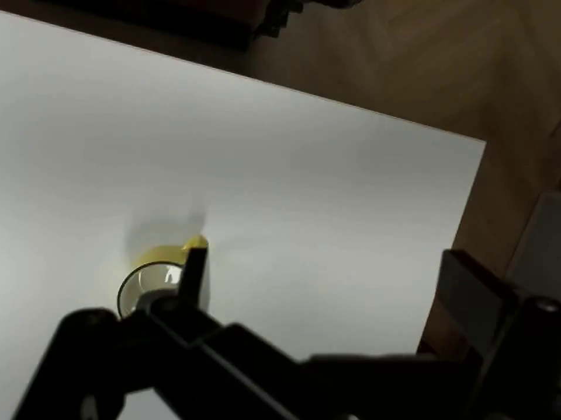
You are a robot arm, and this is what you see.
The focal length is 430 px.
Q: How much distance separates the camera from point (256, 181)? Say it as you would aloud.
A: Twenty-two inches
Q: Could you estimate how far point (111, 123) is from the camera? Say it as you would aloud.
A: Nineteen inches
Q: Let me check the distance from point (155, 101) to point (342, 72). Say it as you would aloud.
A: Forty-one inches
